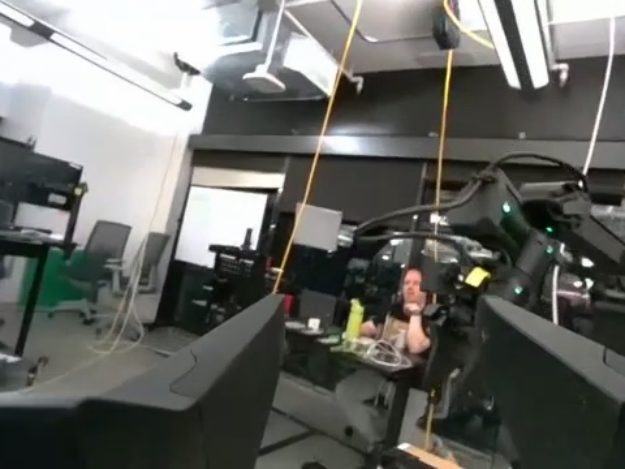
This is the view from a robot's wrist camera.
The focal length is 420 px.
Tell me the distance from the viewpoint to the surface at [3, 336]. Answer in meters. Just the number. 3.8
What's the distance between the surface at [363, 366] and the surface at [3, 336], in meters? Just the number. 3.3
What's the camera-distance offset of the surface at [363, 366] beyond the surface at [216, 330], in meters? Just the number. 2.0
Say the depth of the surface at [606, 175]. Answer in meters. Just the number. 2.9
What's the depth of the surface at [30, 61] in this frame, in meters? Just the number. 4.4
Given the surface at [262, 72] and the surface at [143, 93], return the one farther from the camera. surface at [143, 93]
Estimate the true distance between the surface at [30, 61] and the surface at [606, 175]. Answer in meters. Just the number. 5.4
